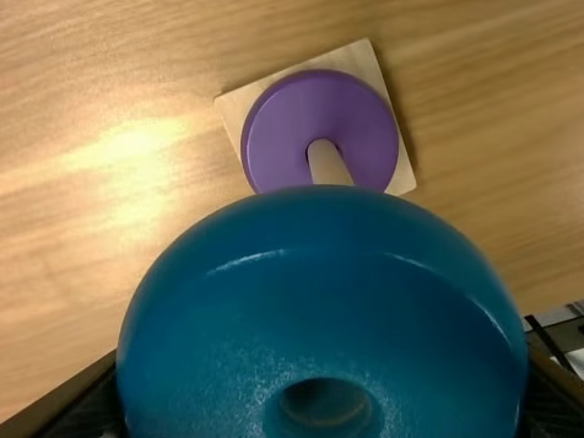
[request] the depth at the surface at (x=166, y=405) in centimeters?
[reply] 7.4
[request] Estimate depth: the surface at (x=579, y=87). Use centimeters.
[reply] 26.0
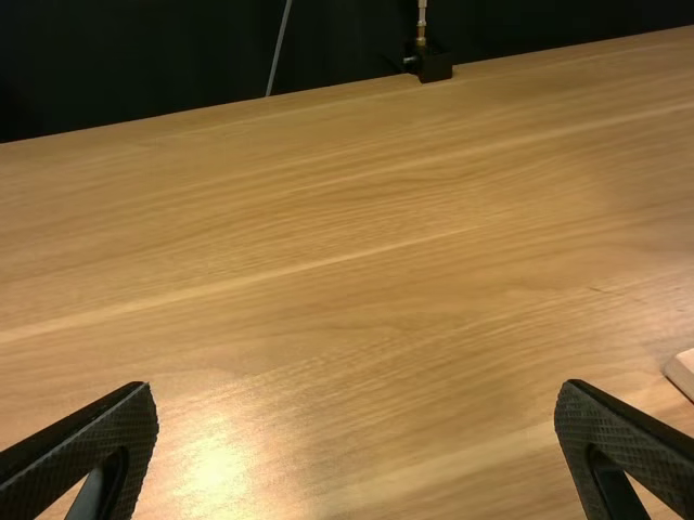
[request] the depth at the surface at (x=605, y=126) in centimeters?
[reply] 44.2
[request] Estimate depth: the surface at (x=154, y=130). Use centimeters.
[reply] 52.0
